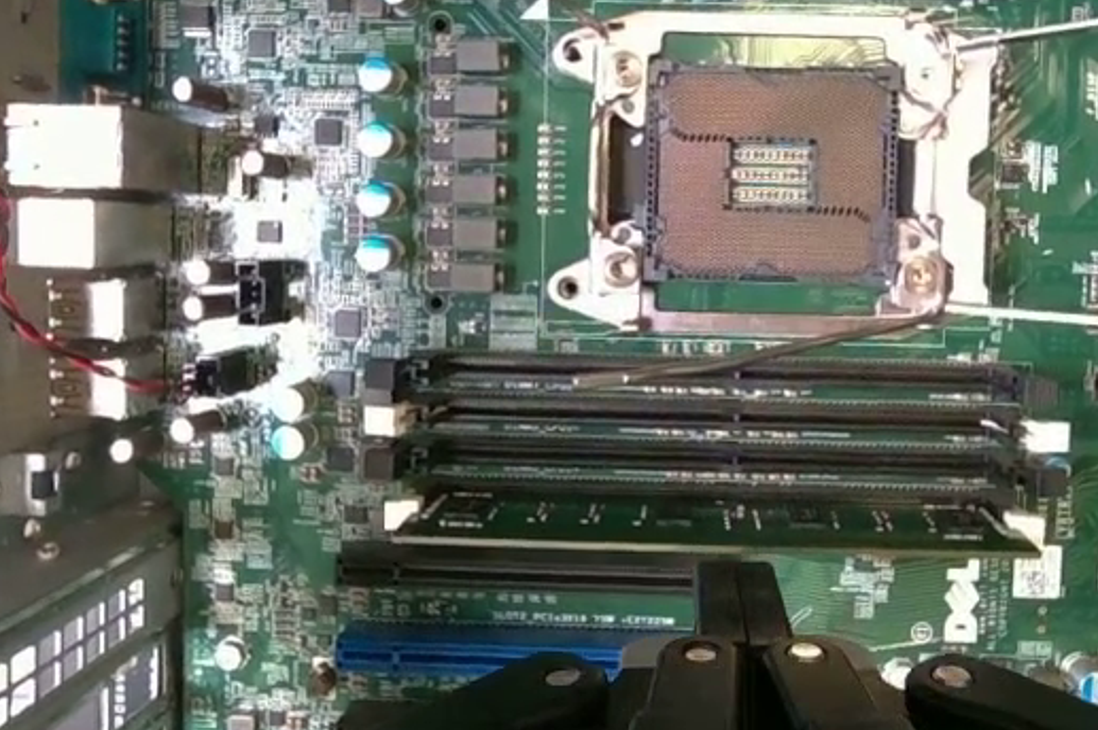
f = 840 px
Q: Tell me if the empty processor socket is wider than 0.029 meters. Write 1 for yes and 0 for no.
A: 1
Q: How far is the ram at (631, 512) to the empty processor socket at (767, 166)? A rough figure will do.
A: 0.09 meters
